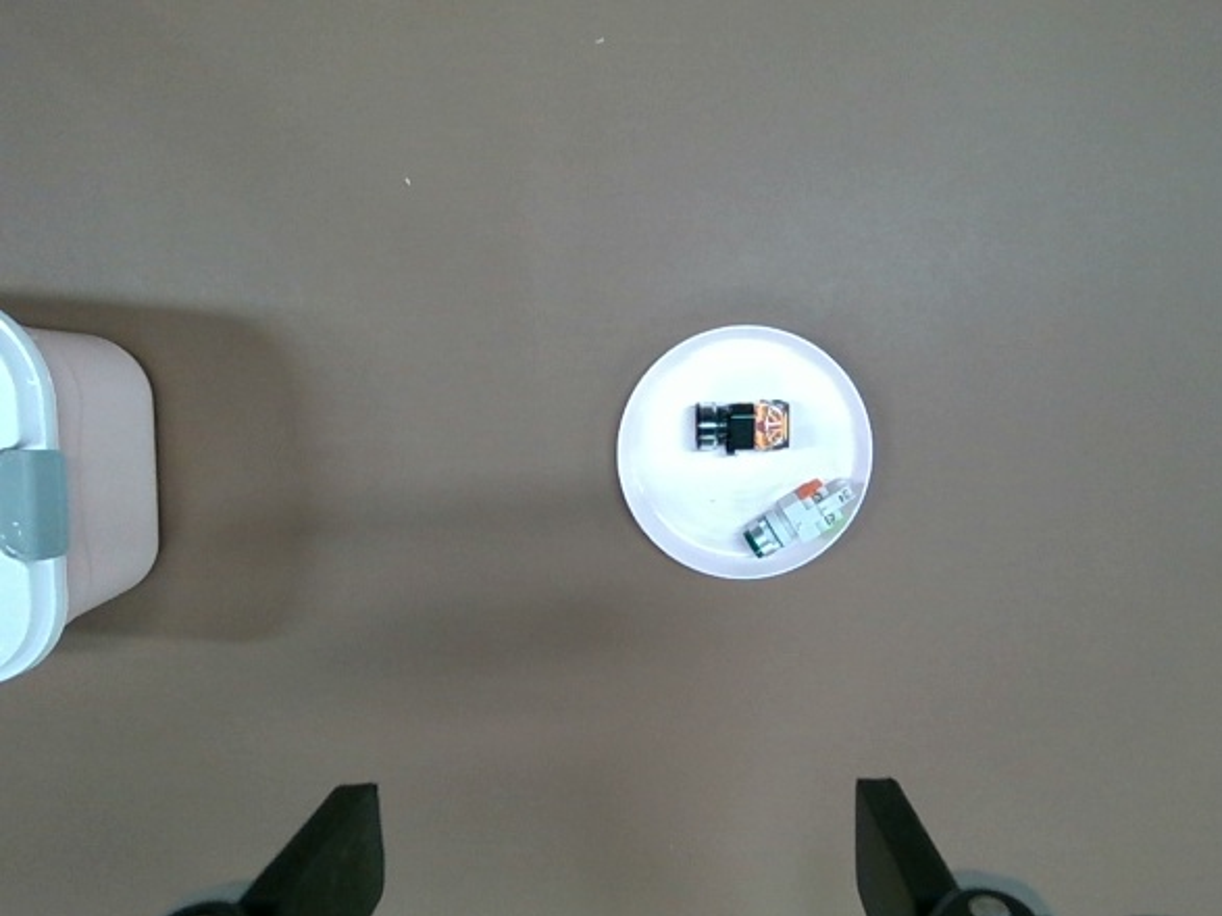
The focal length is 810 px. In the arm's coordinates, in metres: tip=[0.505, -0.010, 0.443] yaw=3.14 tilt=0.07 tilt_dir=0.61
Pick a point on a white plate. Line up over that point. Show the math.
White plate: at (692, 498)
Where the gripper would land: (685, 488)
Offset right in the image ≈ 0.004 m
Offset up in the image ≈ -0.008 m
Image right, in the arm's axes = (cos(yaw), sin(yaw)) = (cos(3.14), sin(3.14)) = (-1.000, 0.002)
Image up, in the arm's axes = (-sin(yaw), cos(yaw)) = (-0.002, -1.000)
Move = offset right × image right + offset up × image up = 0.004 × (-1.000, 0.002) + (-0.008) × (-0.002, -1.000) = (-0.004, 0.008) m
Target = tip + move = (0.505, -0.010) + (-0.004, 0.008) = (0.501, -0.002) m
Distance to move = √((-0.004)² + 0.008²) = 0.009 m
Already lined up (within 0.02 m)? 0.009 < 0.02, so yes
